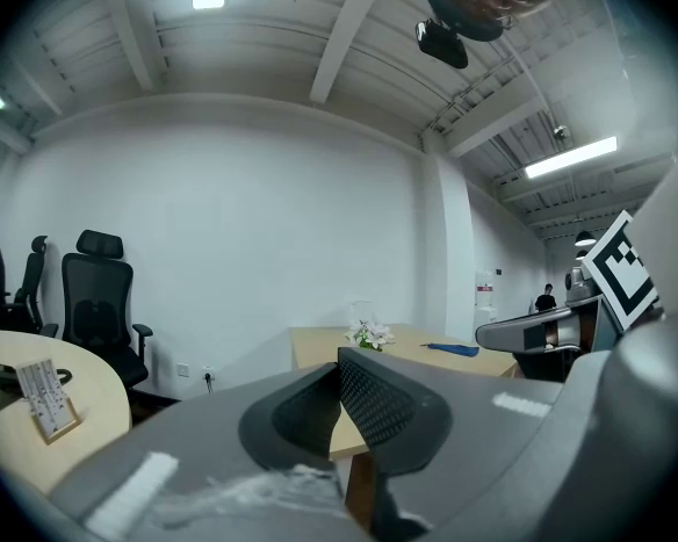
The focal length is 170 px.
Input: Nearer to camera: pixel column 343, row 231, or pixel column 430, row 316?
Output: pixel column 343, row 231
Input: distance from camera to pixel column 356, row 366?
Output: 0.3 ft
Input: What's the distance from my viewpoint to pixel column 340, row 311?
Output: 4.3 ft
Input: Which one is closer up, pixel column 245, row 238 or pixel column 418, row 130?
Output: pixel column 245, row 238
Input: How far does pixel column 231, row 222 sit from pixel column 245, row 238?
Output: 0.5 ft
Input: What's the range from the camera to pixel column 231, row 222?
Output: 3.4 ft
